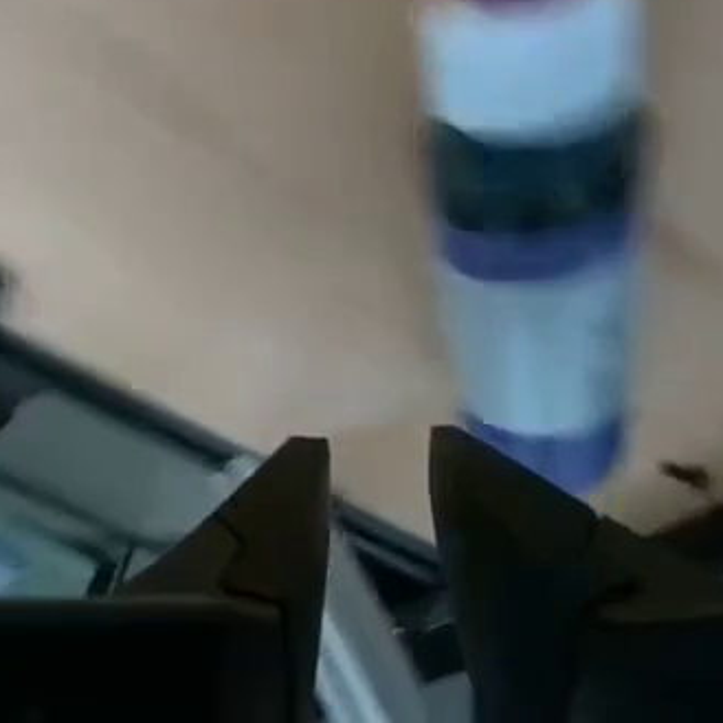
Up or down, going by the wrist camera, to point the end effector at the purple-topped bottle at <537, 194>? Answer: up
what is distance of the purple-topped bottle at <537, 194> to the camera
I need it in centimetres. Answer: 9.8
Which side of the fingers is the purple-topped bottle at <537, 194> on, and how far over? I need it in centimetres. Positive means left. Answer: -2.1
